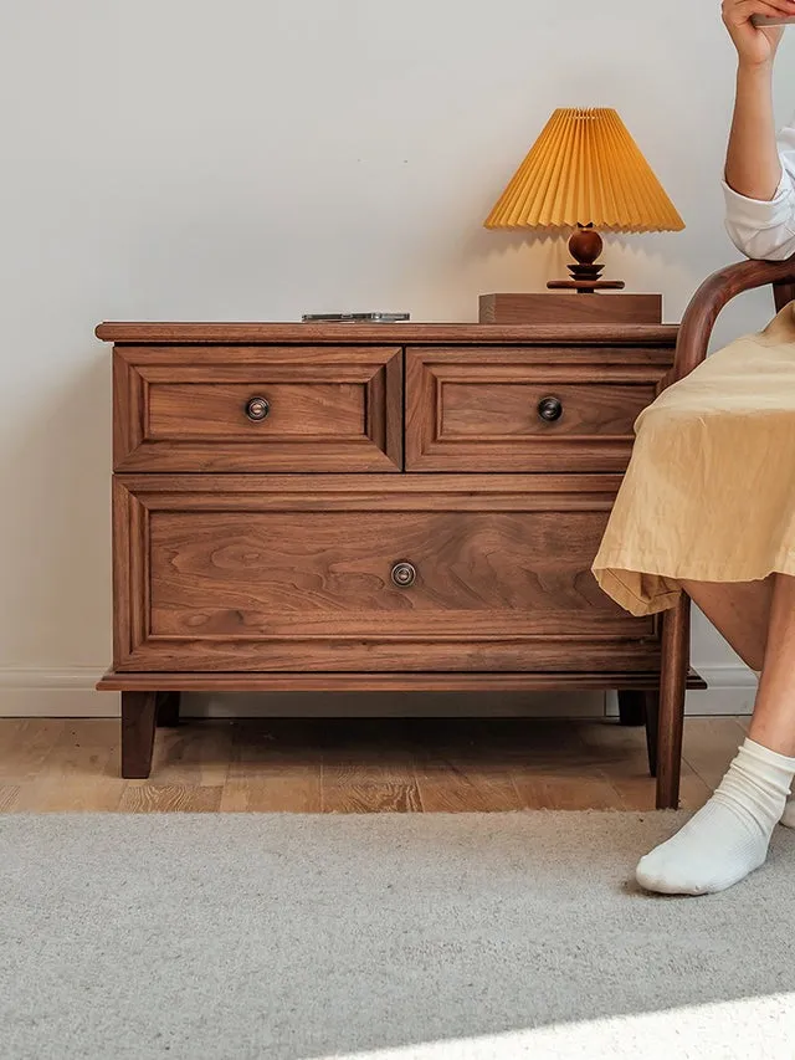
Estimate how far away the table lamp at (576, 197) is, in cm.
214.6
